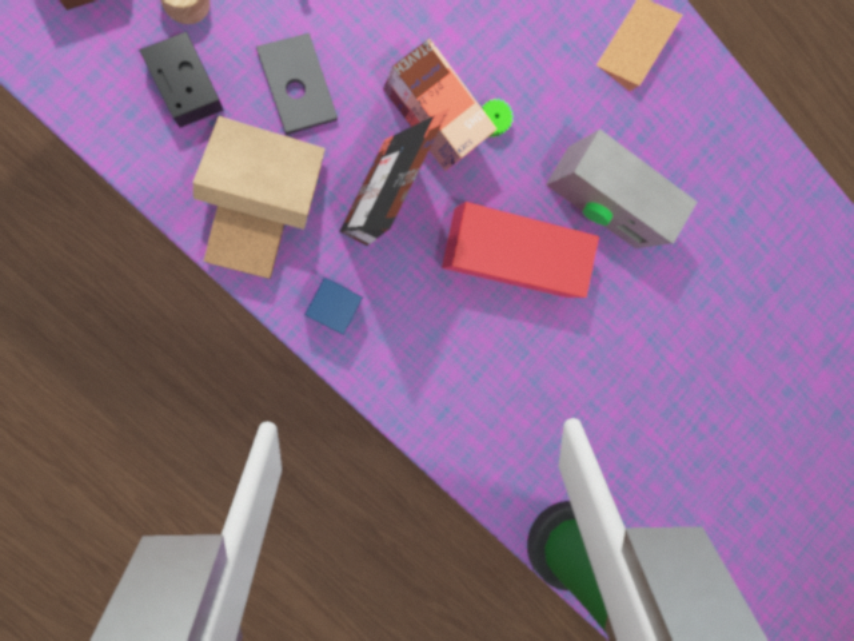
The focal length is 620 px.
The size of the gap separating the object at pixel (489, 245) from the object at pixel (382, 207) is 6.2 cm.
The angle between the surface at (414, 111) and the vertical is 0°.
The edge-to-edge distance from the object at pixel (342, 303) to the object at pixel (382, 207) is 4.7 cm.
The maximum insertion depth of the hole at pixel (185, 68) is 0.5 cm.
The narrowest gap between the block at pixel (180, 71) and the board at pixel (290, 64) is 4.7 cm.
